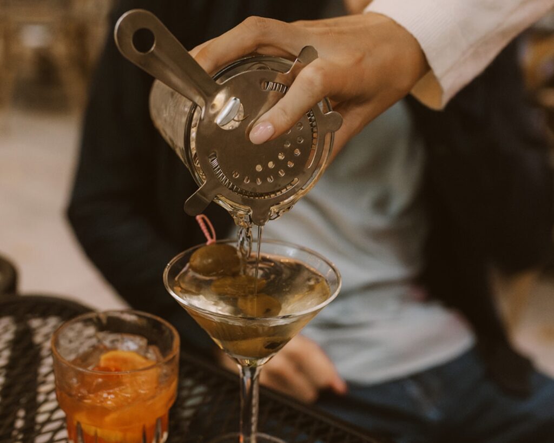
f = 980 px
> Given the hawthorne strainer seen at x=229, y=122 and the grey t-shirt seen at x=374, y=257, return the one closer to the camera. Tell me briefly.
The hawthorne strainer is nearer.
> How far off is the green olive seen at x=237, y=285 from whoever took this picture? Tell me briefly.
I'd say 23.9 inches.
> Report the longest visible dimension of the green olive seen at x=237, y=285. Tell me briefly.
Roughly 1.3 inches.
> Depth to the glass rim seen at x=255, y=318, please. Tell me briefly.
I'd say 22.5 inches.
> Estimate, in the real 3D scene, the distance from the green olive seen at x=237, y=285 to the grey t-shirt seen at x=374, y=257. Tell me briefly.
Straight line: 16.7 inches.
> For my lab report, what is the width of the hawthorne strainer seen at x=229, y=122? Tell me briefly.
Best guess: 4.3 inches.
